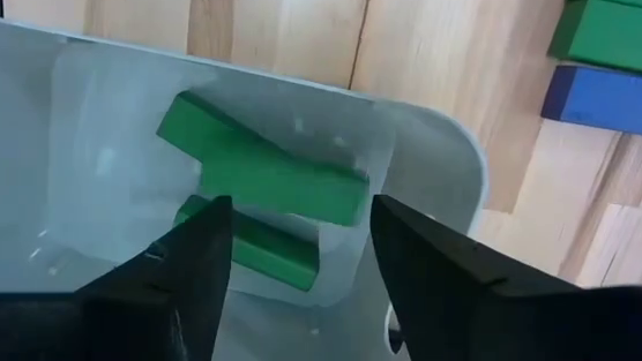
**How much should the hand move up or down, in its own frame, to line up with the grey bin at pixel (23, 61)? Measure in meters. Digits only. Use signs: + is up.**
0.034

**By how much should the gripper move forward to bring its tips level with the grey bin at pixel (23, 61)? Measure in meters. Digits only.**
0.077

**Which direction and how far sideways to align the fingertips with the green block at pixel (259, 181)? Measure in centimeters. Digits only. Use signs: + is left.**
1.8

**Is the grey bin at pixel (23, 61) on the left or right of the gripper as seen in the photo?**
left

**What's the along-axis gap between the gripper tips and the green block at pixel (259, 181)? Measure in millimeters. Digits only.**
55

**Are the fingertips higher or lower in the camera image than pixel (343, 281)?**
higher

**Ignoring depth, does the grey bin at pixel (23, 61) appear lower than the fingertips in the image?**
no

